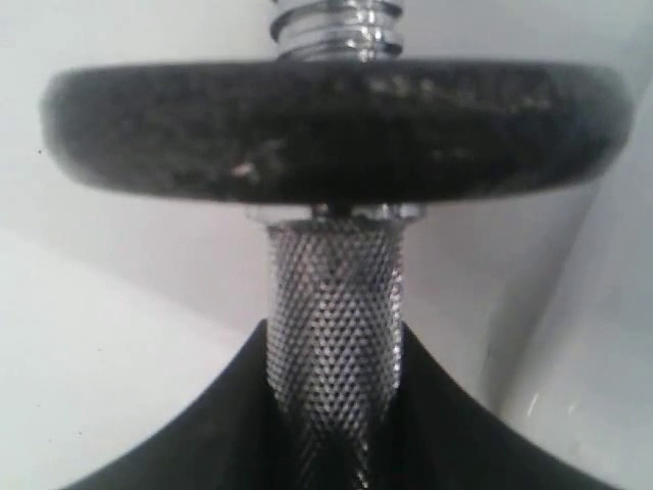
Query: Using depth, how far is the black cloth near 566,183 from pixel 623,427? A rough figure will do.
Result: I don't see any black cloth in this image.
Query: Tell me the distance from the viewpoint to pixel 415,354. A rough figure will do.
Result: Pixel 415,354 lies at roughly 4 in from the camera.
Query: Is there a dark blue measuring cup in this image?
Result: No
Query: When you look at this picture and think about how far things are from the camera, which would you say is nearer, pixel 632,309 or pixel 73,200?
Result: Of pixel 73,200 and pixel 632,309, the one nearer the lens is pixel 632,309.
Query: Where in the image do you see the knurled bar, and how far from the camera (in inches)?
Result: 335,297, 3 in
